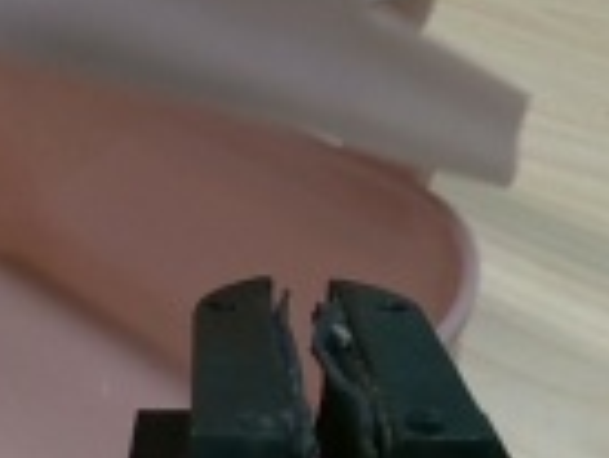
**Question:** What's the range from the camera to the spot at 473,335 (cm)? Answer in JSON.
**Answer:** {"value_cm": 33.2}

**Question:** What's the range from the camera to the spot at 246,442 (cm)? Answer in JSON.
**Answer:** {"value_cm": 7.7}

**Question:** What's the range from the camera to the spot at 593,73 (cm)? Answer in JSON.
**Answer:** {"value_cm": 41.7}

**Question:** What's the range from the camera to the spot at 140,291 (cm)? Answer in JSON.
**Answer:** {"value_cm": 33.1}

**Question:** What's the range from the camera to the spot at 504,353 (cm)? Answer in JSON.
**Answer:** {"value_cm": 32.6}

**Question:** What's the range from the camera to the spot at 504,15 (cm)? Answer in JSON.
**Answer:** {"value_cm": 44.8}

